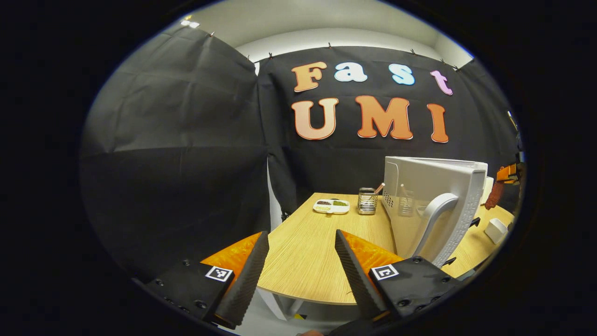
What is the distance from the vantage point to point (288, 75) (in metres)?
0.978

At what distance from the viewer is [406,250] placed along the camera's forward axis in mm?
212

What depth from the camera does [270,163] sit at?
1.117 metres

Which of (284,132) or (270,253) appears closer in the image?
(270,253)

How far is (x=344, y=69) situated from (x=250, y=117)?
811mm

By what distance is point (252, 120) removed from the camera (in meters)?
0.956

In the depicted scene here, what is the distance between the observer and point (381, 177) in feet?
2.757

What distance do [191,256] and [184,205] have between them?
29.6cm

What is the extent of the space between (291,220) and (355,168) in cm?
58.2

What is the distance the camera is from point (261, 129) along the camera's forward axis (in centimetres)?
105.4

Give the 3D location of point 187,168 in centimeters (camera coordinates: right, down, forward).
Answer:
(-46.4, -1.1, 50.2)

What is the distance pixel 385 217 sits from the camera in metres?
0.511

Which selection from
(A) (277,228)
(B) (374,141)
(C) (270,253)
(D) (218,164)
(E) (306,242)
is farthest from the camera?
(B) (374,141)

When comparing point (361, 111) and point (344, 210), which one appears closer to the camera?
point (344, 210)

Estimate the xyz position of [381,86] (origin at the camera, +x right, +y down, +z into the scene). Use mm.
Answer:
(570, -649, 748)

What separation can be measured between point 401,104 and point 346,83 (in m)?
0.411

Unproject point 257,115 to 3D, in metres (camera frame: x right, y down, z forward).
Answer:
(-0.301, -0.460, 1.007)

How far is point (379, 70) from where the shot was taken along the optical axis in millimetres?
739

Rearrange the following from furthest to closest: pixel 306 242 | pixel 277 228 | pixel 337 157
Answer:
1. pixel 337 157
2. pixel 277 228
3. pixel 306 242

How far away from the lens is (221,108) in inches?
26.83

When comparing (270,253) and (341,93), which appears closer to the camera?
(270,253)

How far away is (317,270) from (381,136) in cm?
87.3

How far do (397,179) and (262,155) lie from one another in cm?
86.5
